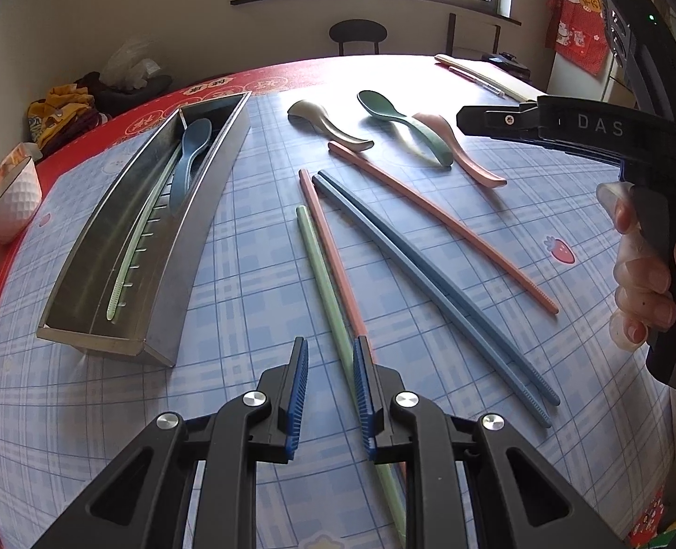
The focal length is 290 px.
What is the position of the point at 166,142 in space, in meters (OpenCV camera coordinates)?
(-0.177, -0.137, 0.237)

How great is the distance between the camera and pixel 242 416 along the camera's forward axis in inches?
2.83

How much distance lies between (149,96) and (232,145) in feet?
2.968

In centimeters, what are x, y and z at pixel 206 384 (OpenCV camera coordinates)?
(-6.6, 5.6, 12.7)

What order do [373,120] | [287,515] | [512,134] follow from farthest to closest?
[373,120], [512,134], [287,515]

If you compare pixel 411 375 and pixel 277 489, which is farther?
pixel 411 375

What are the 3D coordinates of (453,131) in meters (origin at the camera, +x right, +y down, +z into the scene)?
(0.127, -0.156, 0.269)

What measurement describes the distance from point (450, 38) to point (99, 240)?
5.419 feet

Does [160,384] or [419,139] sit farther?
[419,139]

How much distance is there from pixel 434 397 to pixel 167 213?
0.227 metres

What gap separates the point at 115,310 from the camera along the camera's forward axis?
5.89 inches

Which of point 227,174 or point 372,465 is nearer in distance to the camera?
point 372,465

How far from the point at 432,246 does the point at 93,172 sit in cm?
42.1

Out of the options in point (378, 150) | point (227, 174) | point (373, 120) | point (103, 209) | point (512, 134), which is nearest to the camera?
point (512, 134)

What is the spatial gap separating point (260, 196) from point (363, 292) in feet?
0.364

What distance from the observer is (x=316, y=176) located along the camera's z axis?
20.7cm

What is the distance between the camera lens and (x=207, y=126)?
0.801 ft

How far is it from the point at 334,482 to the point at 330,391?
1.71 inches

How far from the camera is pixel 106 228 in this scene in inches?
6.36

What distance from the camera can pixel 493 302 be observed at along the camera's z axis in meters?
0.149

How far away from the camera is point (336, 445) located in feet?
0.365

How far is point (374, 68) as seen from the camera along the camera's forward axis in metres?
0.420

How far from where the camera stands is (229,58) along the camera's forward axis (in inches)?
35.00
